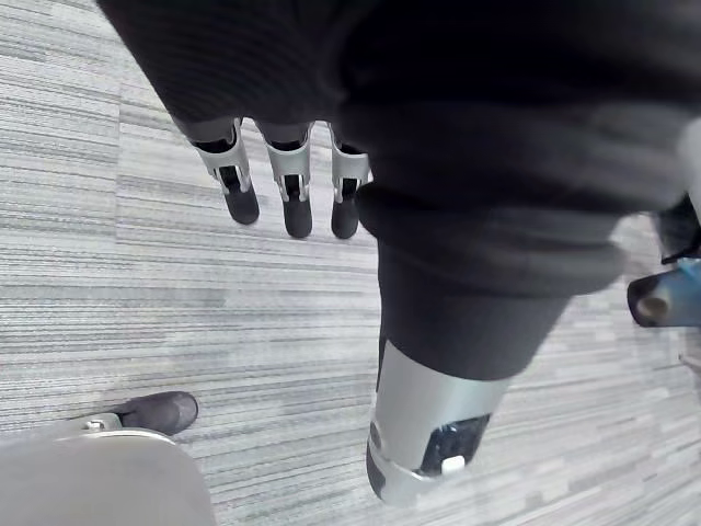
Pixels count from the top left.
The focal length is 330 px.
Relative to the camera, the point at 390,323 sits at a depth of 8 cm.
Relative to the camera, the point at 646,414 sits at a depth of 109 cm.
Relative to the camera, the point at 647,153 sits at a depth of 5 cm.
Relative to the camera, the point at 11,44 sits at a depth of 49 cm.
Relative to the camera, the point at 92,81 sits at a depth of 53 cm.
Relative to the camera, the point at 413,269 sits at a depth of 7 cm.
